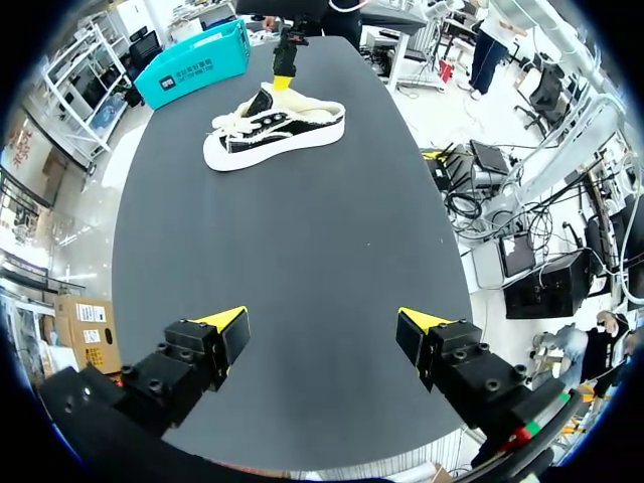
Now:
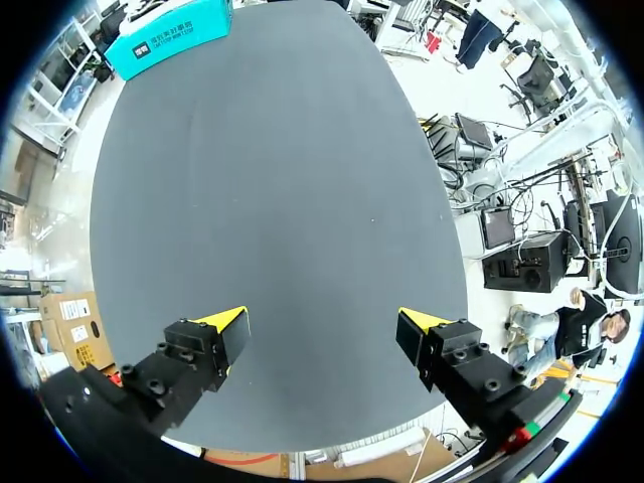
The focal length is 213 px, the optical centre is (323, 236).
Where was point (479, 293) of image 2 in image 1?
[501, 324]
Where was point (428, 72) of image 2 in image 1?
[443, 102]
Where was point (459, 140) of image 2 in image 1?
[474, 167]
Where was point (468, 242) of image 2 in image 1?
[487, 271]
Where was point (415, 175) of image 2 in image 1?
[414, 200]
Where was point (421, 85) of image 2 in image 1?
[437, 115]
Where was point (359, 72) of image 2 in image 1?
[362, 105]
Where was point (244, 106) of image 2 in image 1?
hidden
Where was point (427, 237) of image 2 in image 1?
[426, 261]
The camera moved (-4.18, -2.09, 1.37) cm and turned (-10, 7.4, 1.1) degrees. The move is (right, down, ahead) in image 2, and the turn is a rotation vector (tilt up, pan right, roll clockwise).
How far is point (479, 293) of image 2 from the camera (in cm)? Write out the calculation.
In image 1: (501, 324)
Lens distortion: too large to triangulate
Estimated depth ≈ 116.0 cm
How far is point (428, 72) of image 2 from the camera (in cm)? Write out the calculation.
In image 1: (443, 102)
Lens distortion: too large to triangulate
Estimated depth ≈ 131.7 cm
